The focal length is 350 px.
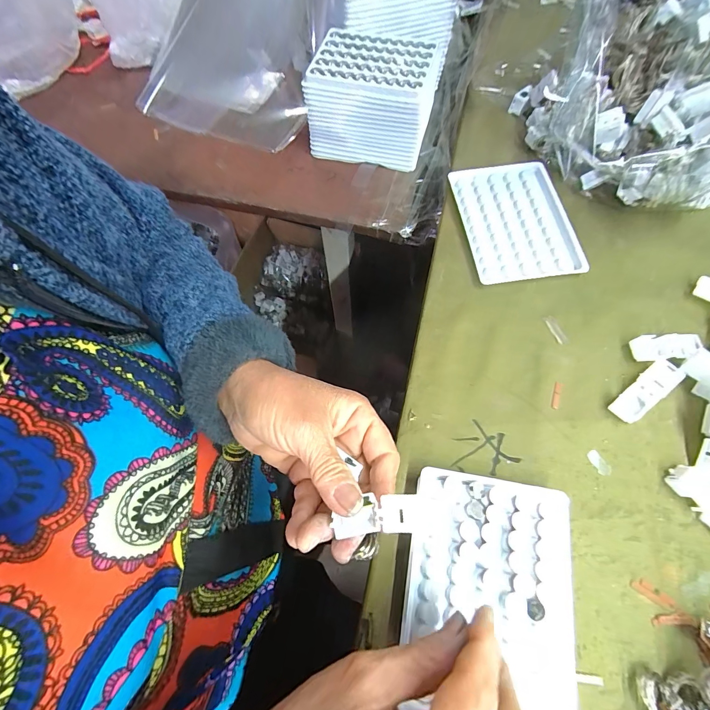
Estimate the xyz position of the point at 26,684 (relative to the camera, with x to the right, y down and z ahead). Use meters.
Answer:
(-0.139, 0.139, 0.150)

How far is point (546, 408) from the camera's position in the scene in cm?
26.5

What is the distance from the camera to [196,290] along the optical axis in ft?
0.91

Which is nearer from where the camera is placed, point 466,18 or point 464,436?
point 464,436

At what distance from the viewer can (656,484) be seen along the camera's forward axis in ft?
0.80

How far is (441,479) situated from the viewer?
23.9 centimetres

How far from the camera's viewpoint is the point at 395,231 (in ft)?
1.26

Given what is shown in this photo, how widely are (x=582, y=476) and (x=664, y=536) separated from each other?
0.06 m

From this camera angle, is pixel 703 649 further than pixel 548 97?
No

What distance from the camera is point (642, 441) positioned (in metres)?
0.25

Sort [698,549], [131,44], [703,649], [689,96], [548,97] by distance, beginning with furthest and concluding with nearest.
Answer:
[131,44]
[548,97]
[689,96]
[698,549]
[703,649]

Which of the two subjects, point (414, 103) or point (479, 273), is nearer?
point (479, 273)

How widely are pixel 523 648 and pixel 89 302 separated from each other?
1.021ft

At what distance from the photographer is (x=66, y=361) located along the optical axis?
7.70 inches

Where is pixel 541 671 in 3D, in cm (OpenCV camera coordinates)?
(10.6, 17.9, 20.0)

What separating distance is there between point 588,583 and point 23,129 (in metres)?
0.42

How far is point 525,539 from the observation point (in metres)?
0.22

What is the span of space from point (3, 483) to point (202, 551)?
14.6 cm

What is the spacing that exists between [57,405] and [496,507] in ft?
0.84

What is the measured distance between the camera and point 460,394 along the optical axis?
0.27 metres

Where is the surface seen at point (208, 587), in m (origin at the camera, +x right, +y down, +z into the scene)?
(-0.116, 0.183, 0.280)

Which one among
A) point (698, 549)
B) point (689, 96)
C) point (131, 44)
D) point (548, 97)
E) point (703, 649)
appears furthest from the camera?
point (131, 44)

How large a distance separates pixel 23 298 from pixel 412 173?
37.8 cm
